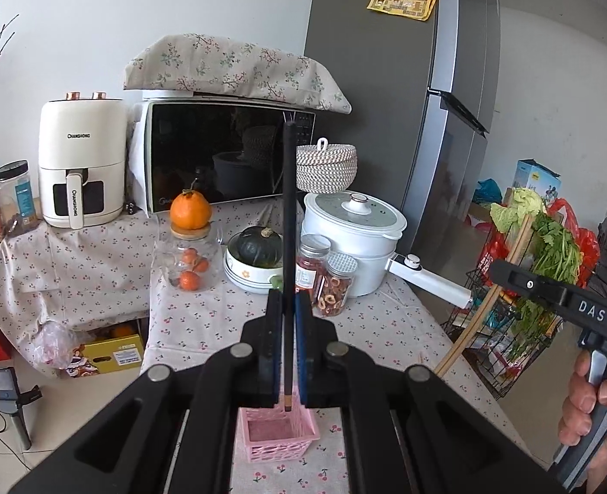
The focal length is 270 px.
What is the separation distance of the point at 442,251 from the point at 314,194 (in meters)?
0.898

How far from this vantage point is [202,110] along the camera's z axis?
476 millimetres

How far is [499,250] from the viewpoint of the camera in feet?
1.651

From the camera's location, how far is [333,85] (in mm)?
619

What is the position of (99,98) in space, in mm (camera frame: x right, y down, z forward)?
(-449, -323, 389)

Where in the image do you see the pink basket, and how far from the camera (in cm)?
(276, 434), 29.3 cm

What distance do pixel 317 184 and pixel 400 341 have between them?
1.262ft

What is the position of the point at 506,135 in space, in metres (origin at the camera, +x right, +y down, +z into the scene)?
(2.144, -1.105, 1.989)

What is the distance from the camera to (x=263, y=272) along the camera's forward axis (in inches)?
19.86

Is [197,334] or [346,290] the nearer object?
[197,334]

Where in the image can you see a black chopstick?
[288, 218]

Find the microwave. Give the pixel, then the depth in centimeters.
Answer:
(231, 157), 58.9 centimeters

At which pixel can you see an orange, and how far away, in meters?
(190, 209), 0.448 meters

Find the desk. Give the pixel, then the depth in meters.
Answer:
(386, 326), 0.524 meters

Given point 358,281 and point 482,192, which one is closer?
point 358,281

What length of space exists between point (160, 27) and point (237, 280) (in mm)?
779

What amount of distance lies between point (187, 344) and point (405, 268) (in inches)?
17.68

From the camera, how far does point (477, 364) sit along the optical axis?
54.6cm

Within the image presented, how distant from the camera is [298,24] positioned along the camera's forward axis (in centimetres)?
77.7

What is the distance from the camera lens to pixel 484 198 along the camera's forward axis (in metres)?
2.194

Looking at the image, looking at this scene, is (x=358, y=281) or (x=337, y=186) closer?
(x=358, y=281)

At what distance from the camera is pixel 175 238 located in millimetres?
472
